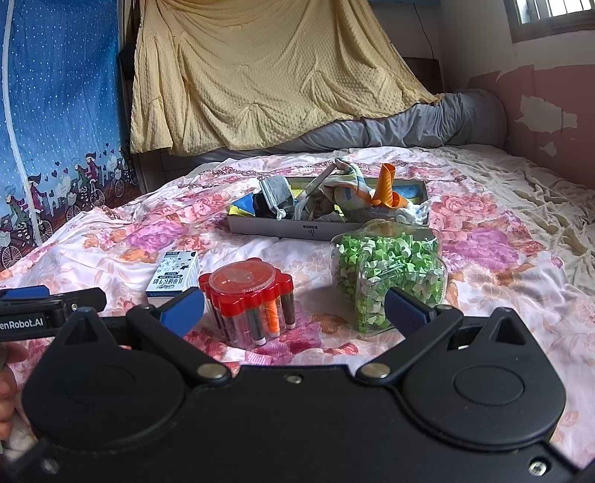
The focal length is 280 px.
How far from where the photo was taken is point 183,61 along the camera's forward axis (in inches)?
48.51

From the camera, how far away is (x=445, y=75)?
4.696ft

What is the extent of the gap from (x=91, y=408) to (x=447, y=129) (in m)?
1.474

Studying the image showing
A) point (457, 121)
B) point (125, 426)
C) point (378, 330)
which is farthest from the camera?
point (457, 121)

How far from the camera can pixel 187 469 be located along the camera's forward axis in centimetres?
3.0

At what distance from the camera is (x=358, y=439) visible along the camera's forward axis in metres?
0.038

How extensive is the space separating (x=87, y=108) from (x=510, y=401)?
159.7cm

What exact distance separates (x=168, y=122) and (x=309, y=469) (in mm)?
1569

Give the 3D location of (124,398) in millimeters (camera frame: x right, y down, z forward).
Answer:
(-35, 30, 41)

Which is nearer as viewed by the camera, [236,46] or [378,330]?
[378,330]

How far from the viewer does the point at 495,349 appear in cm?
5.7

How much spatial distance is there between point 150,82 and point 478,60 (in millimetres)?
1771

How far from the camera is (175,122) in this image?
4.112ft

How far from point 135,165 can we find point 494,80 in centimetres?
199.4

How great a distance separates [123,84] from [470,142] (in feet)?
6.280

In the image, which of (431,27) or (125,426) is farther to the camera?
(431,27)

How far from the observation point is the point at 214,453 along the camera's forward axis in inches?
1.34

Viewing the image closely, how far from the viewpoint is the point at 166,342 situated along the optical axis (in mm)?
66

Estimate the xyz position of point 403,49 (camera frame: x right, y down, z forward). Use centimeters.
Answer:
(74.3, -142.6, 153.7)

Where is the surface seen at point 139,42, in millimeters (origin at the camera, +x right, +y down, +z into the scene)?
(-885, -1117, 1022)

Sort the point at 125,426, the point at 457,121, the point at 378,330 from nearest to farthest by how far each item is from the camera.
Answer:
the point at 125,426, the point at 378,330, the point at 457,121

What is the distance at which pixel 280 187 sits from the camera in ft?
1.579

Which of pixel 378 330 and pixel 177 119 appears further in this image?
pixel 177 119
